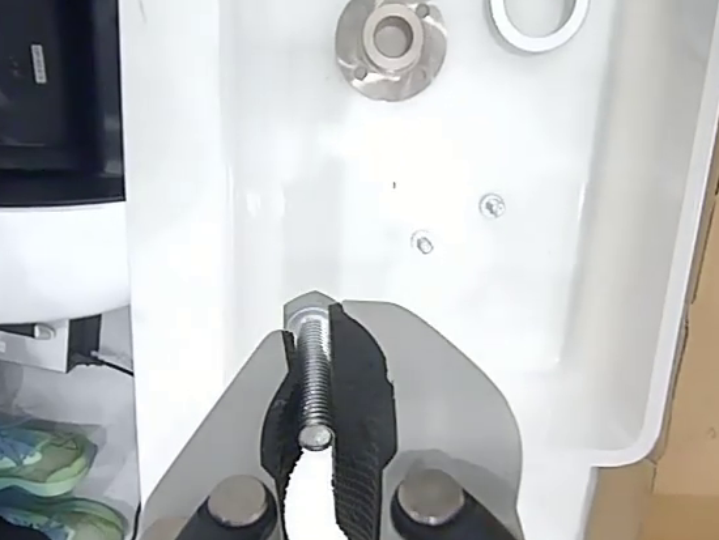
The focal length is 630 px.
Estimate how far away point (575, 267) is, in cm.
35.7
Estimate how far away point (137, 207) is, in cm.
34.7
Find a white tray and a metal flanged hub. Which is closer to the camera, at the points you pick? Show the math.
White tray: pixel (688, 113), depth ≈ 25.0 cm
Metal flanged hub: pixel (390, 39), depth ≈ 30.5 cm
Comparison: 25.0 < 30.5
Answer: white tray
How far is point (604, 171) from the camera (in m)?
0.340
